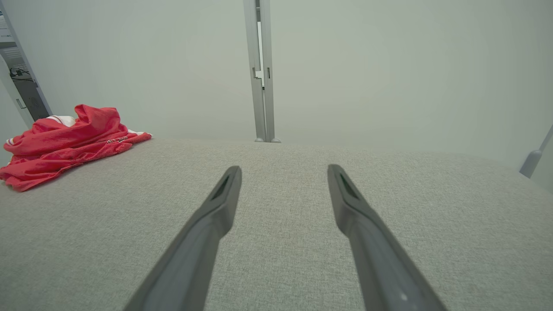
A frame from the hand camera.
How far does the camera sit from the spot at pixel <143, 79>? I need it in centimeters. 83.5 cm
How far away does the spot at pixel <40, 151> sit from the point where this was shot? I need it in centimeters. 40.6 cm
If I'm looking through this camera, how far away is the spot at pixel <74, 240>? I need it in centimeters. 26.3 cm
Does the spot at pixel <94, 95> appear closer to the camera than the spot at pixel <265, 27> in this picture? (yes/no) no
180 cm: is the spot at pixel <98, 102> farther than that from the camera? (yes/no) no
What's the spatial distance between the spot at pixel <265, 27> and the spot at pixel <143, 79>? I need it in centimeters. 52.7 cm
